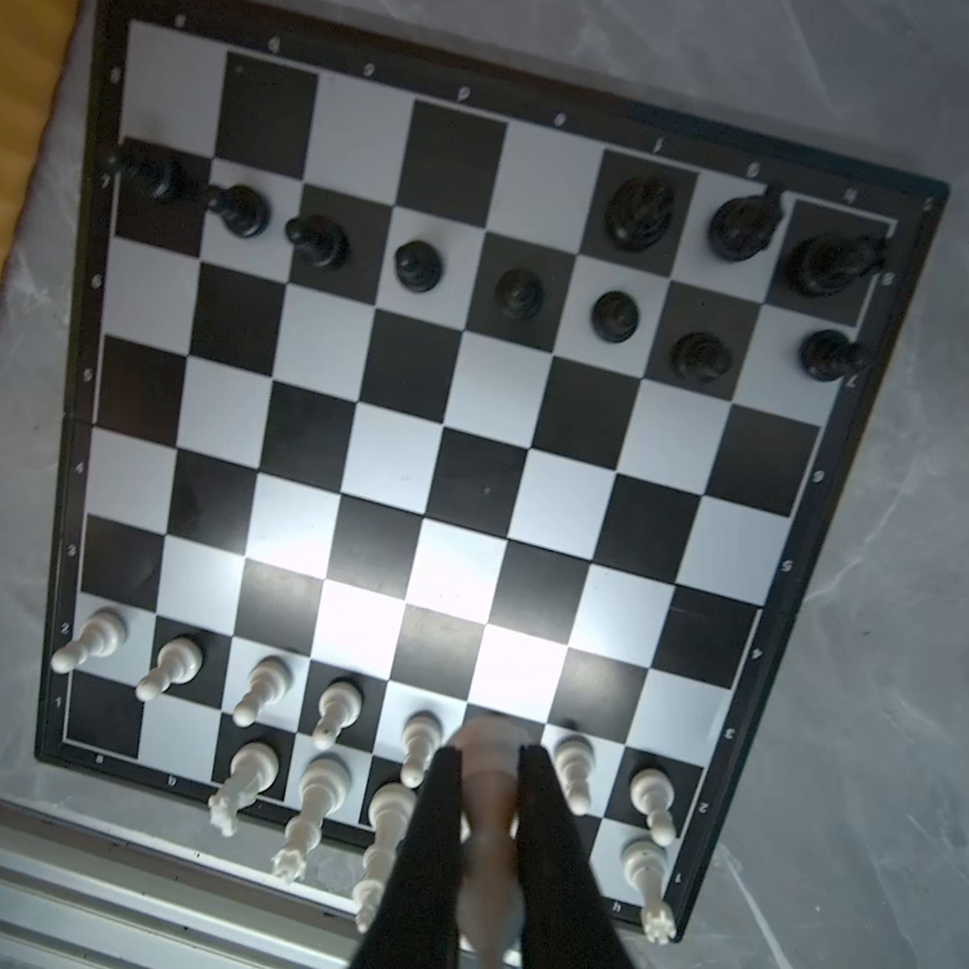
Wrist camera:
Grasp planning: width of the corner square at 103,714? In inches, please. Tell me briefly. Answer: Probably around 1.2 in.
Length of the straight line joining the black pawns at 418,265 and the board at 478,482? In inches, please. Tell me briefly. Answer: Just about 2.9 in.
